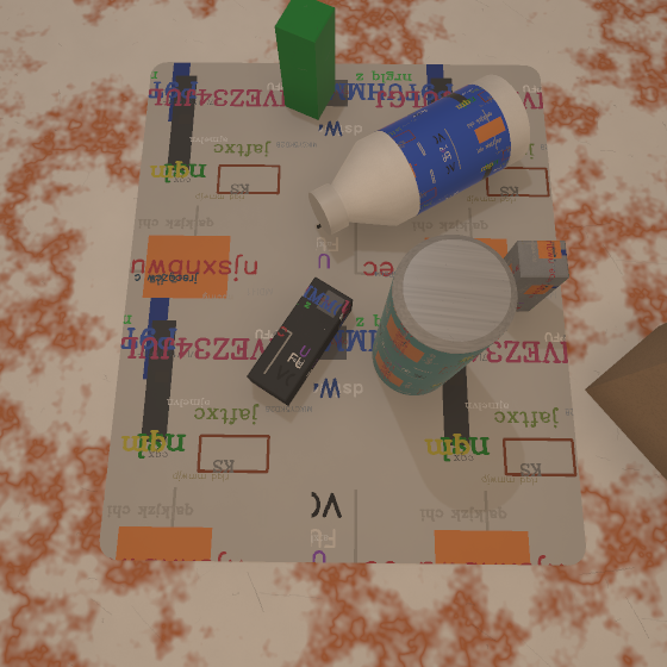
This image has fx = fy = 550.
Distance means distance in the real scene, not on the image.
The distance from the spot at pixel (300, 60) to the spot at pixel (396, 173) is 10.0 centimetres.
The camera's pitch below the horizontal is 76 degrees.
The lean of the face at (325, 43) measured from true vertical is 0 degrees.
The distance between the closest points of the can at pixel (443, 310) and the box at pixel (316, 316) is 2.3 centimetres.
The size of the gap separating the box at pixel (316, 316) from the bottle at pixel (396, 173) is 2.9 centimetres.
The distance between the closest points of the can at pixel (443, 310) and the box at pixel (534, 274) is 3.3 centimetres.
